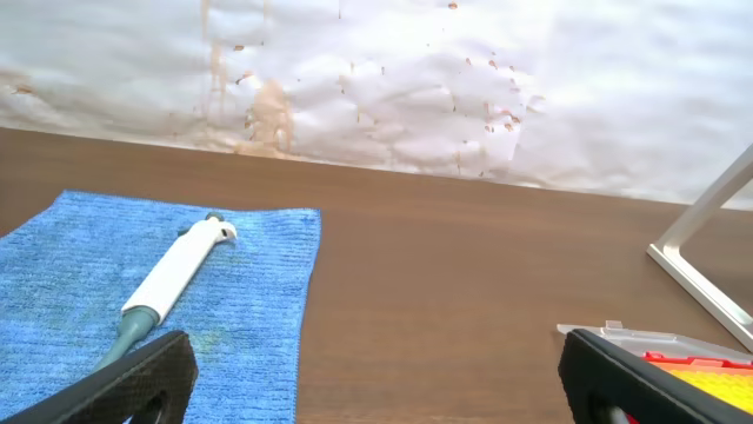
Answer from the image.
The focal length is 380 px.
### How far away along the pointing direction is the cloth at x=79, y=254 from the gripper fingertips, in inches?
8.2 inches

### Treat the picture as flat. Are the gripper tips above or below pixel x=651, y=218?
below

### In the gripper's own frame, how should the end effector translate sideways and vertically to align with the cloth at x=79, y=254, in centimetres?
left by 28.4 centimetres, down by 11.8 centimetres

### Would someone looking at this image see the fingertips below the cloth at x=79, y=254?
yes

